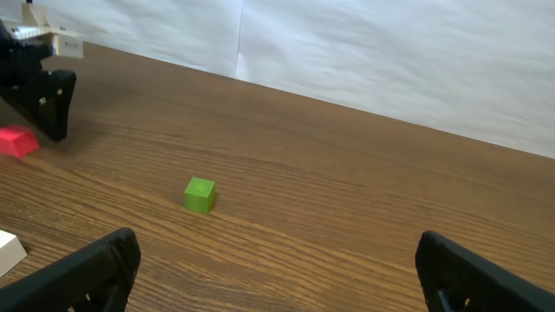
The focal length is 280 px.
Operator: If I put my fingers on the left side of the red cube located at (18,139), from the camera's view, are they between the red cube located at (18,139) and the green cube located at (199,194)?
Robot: No.
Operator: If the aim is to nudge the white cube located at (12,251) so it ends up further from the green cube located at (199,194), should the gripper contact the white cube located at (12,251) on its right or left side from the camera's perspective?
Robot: Right.
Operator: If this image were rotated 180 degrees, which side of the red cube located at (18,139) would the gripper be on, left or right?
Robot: Left.
